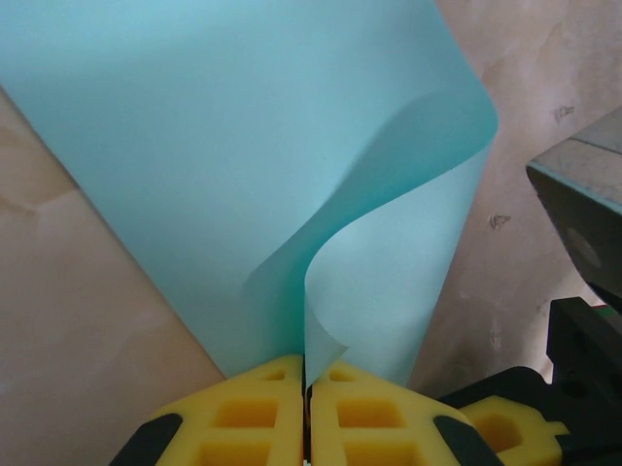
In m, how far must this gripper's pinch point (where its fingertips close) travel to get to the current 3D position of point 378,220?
0.042

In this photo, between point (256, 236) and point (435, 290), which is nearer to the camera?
point (256, 236)

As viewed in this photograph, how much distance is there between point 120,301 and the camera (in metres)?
0.070

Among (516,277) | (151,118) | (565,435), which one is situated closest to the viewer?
(151,118)

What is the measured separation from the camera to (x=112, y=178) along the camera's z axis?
0.217ft

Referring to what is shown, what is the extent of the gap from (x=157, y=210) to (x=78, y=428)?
0.043 m

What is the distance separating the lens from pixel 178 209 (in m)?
0.073

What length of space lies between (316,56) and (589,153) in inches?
2.27

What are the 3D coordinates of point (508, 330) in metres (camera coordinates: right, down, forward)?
(0.079, 0.037, 0.147)

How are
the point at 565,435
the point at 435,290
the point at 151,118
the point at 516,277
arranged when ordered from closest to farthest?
the point at 151,118
the point at 565,435
the point at 435,290
the point at 516,277

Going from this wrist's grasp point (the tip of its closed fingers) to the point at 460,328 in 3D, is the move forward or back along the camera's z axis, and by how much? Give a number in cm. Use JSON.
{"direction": "forward", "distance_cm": 3.6}

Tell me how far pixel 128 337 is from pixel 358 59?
0.078 m

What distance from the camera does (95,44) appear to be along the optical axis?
62 mm

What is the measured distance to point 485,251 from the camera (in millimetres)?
130

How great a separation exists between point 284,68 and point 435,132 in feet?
0.158

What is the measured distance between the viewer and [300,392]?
0.236ft

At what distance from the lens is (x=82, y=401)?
0.069 meters

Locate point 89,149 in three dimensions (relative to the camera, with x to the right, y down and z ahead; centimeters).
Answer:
(-3.6, -1.5, 6.4)

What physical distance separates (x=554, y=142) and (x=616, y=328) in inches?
2.86

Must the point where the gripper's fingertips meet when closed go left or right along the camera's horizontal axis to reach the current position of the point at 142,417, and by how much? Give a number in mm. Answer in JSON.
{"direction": "left", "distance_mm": 33}

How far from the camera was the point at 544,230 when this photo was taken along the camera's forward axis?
0.150 metres

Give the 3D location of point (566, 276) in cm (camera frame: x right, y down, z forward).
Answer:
(11.5, 1.8, 16.7)

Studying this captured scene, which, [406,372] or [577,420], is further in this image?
[406,372]

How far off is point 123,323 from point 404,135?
3.10 inches

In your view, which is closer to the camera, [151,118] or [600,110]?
[151,118]

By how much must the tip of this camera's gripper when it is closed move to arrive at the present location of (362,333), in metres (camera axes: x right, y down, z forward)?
(0.014, -0.009, 0.004)

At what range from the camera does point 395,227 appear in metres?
0.098
